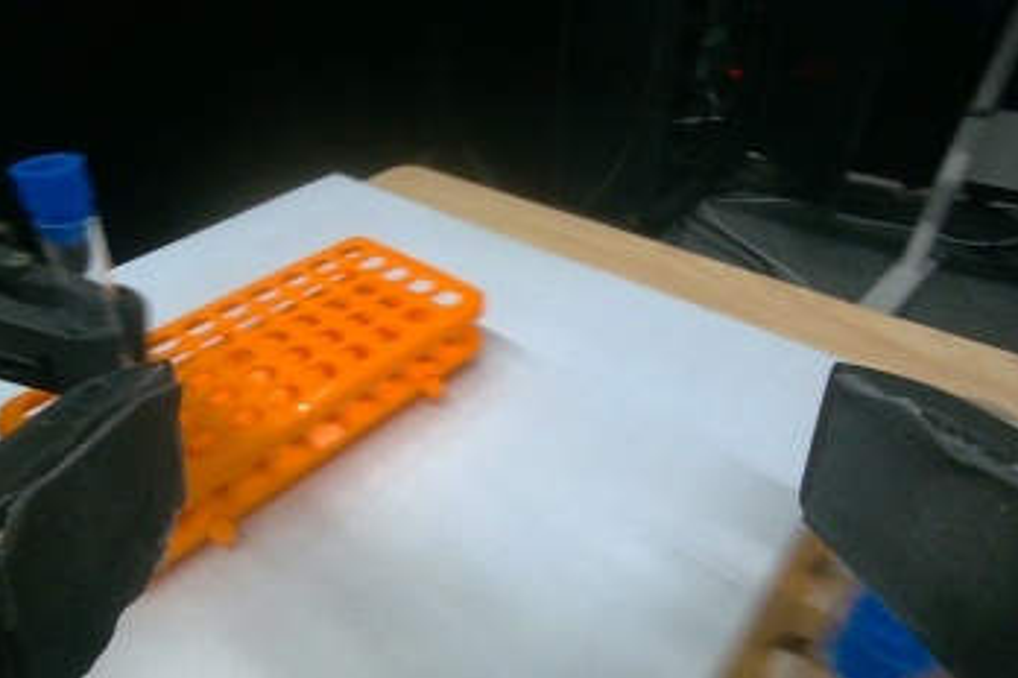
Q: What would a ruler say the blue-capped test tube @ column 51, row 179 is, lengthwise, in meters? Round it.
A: ~0.05 m
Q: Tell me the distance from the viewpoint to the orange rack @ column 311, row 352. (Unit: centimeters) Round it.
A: ~34 cm
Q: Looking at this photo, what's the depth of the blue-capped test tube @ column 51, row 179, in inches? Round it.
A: ~6 in
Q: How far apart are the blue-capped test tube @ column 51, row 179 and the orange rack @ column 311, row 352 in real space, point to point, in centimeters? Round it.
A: ~19 cm
